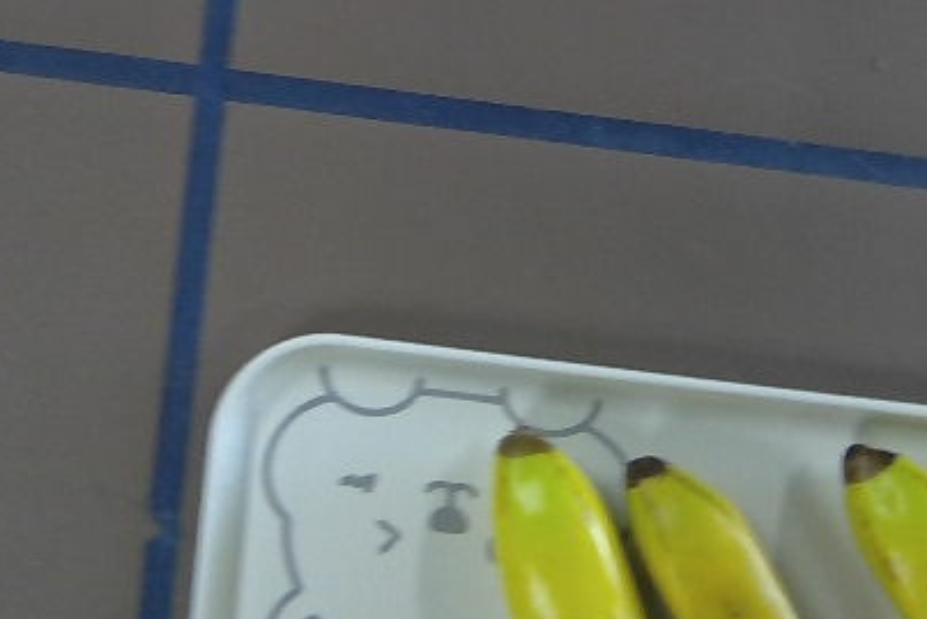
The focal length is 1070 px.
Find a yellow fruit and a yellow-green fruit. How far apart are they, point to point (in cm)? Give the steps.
Yellow fruit: at (576, 606), depth ≈ 29.4 cm
Yellow-green fruit: at (698, 548), depth ≈ 29.8 cm
Gap across the image ≈ 3.7 cm
Depth gap = 29.8 − 29.4 = 0.4 cm
Straight-line distance = √(gap across the image² + depth gap²) = √(3.7² + 0.4²) = 3.7 cm
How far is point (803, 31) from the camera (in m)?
0.340
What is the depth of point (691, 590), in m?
0.297
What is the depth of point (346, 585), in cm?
32.4
